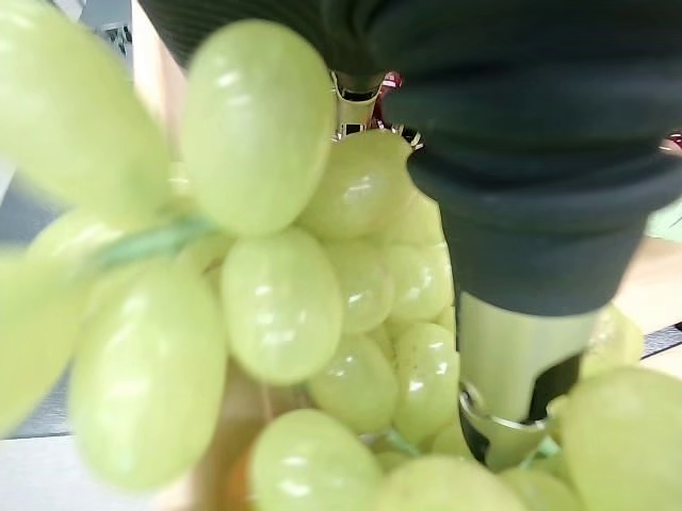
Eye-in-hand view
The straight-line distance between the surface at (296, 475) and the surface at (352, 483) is 0.012 m.
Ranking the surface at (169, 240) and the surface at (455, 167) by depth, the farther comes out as the surface at (169, 240).
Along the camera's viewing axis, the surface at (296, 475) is 0.073 m out.
